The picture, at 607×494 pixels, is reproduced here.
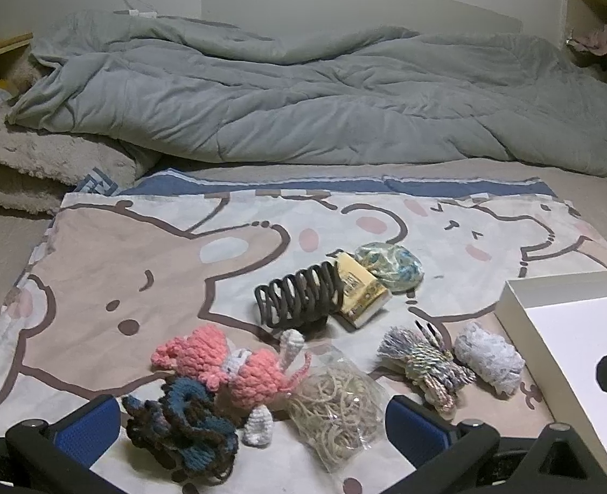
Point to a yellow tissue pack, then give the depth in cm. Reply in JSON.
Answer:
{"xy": [362, 289], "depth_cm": 43.9}

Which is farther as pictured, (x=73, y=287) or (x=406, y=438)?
(x=73, y=287)

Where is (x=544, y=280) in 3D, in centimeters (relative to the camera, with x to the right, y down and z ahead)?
(32.0, 3.2, 46.0)

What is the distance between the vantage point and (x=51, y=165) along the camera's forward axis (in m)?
0.60

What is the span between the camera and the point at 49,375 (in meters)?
0.34

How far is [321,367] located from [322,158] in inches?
21.82

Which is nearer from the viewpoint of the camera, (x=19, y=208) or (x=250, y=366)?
(x=250, y=366)

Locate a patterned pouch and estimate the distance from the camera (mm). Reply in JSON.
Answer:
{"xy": [391, 259], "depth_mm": 509}

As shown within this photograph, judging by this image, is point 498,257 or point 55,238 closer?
point 55,238

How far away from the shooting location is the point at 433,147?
0.87 metres

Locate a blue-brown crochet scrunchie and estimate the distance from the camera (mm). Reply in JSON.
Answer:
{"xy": [184, 428], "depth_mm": 257}

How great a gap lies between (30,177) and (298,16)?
3.126 ft

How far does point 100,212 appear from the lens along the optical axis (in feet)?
1.82

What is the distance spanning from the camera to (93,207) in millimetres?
559

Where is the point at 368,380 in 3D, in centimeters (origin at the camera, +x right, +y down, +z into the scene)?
(6.0, 11.7, 34.3)

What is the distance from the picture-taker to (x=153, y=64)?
801 mm

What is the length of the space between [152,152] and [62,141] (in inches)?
7.68

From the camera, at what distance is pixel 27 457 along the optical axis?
0.206 ft

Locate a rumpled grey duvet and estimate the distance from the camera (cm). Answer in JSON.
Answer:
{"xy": [307, 94], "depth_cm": 87.5}

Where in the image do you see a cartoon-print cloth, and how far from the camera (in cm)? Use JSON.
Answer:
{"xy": [124, 256], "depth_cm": 51.7}

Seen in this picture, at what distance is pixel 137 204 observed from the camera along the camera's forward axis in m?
0.58

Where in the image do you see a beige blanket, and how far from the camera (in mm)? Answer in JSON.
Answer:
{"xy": [11, 170], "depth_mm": 603}

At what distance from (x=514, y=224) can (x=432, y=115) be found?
355 mm
